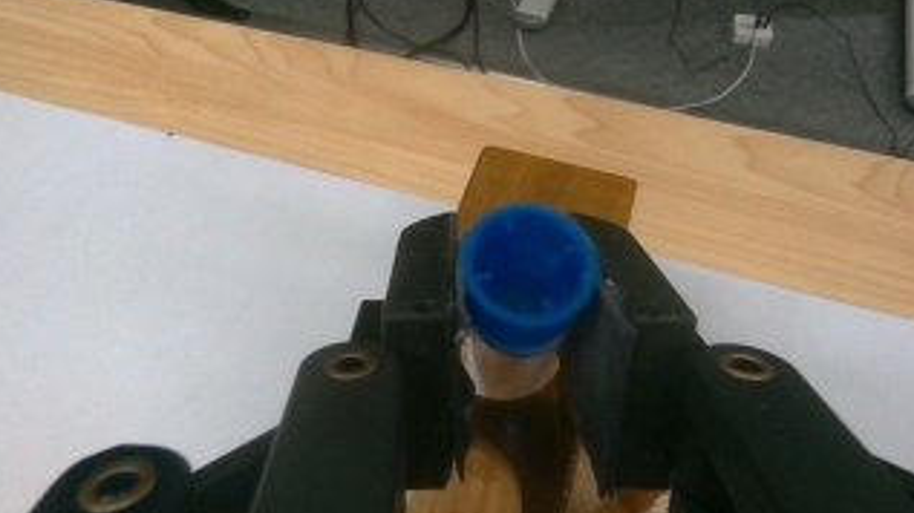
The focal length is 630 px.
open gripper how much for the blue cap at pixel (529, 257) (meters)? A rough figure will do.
0.02 meters
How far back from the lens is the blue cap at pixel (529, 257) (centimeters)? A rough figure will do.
I'd estimate 9 centimeters.
